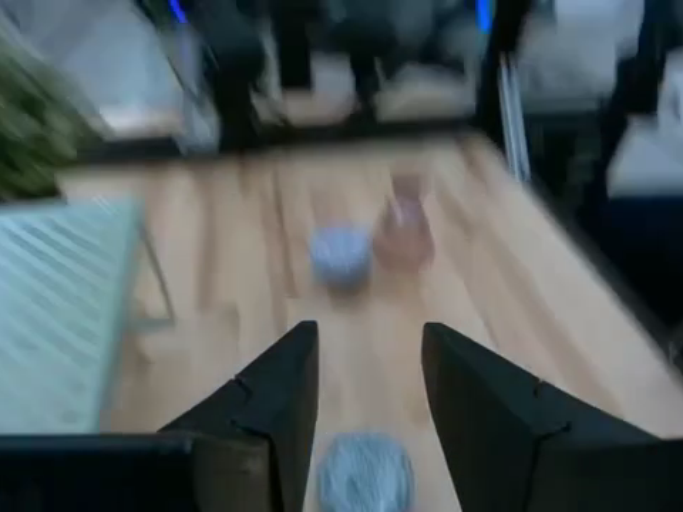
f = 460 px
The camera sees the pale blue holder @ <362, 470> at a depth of 29 cm.
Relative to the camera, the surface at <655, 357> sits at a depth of 41 cm.
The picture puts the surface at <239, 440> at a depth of 5 cm.
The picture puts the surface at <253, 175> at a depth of 63 cm.
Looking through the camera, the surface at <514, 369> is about 8 cm away.
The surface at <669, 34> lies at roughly 63 cm from the camera.
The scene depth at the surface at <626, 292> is 47 cm.
